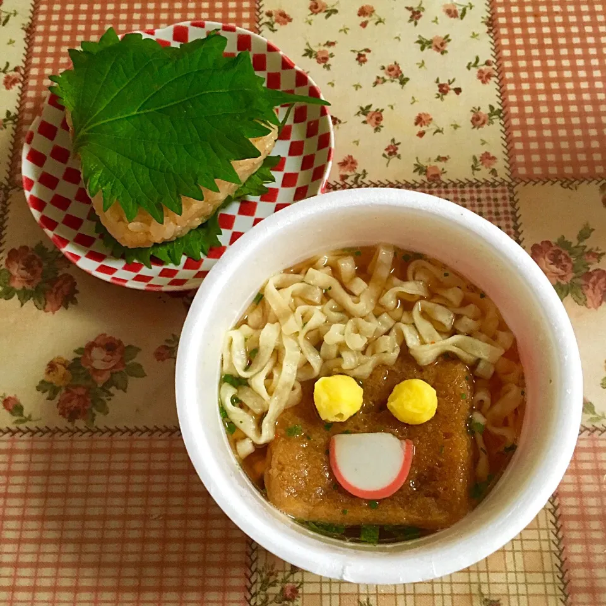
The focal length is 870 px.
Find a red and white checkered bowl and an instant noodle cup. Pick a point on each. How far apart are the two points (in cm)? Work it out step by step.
Red and white checkered bowl: at (234, 220), depth ≈ 38.0 cm
Instant noodle cup: at (466, 261), depth ≈ 31.6 cm
Gap across the image ≈ 9.1 cm
Depth gap = 38.0 - 31.6 = 6.4 cm
Total distance = sqrt(gap across the image^2 + depth gap^2) = sqrt(9.1^2 + 6.4^2) = 11.1 cm
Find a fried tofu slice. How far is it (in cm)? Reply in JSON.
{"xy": [429, 461], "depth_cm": 30.9}
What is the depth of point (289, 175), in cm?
38.5
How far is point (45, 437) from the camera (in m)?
0.355
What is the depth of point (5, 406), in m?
0.360
